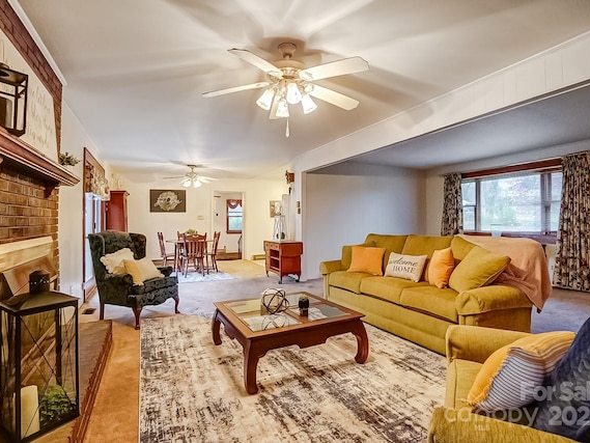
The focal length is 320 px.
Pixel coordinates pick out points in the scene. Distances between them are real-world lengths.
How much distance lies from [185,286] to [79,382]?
3.78 m

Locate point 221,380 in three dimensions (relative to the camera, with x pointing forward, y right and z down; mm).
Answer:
(2312, -523, 1128)

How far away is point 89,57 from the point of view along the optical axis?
2.43 meters

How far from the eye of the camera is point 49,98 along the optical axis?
8.34 ft

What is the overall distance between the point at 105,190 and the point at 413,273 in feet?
19.2

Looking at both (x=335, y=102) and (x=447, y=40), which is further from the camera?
(x=335, y=102)

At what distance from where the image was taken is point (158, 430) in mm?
1768

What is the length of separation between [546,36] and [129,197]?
889cm

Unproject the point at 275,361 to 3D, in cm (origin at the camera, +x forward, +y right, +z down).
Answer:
(260, -16, 112)

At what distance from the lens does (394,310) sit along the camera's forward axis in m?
3.12

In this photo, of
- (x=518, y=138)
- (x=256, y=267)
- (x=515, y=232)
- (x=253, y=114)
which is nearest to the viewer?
(x=253, y=114)

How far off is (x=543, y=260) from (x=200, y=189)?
824 centimetres

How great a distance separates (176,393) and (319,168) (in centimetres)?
439

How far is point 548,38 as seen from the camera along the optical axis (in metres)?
2.18

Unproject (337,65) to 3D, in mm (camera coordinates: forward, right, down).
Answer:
(2097, 275, -1004)

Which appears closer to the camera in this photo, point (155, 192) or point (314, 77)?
point (314, 77)

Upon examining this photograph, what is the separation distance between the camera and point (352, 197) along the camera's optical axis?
662 cm

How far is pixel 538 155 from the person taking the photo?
18.1 ft

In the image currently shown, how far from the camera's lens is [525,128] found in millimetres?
4182

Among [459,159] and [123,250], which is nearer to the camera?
[123,250]

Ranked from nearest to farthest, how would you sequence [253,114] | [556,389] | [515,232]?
[556,389]
[253,114]
[515,232]

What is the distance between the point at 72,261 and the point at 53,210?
1.19 meters

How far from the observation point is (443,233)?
713 cm
